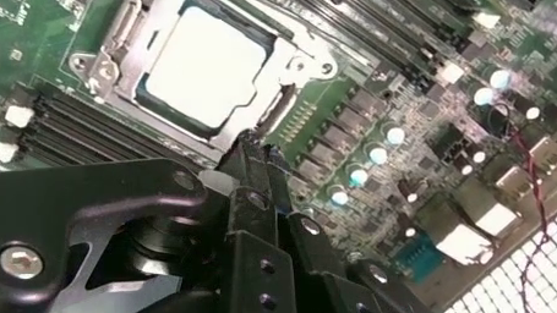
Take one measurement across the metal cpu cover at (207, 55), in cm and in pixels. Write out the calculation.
Actual span ~ 6.7 cm
Edges: (160, 131), (239, 6)
Apparent span = sqrt((239 - 160)**2 + (131 - 6)**2) = 148 px
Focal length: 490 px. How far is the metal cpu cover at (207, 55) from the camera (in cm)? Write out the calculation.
Distance = focal length * actual span / apparent span = 490 * 6.7 / 148 = 22.2 cm
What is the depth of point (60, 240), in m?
0.08
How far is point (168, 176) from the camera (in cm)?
10.8
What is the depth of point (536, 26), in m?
0.21
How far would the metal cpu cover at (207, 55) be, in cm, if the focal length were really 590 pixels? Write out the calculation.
Distance = focal length * actual span / apparent span = 590 * 6.7 / 148 = 26.7 cm
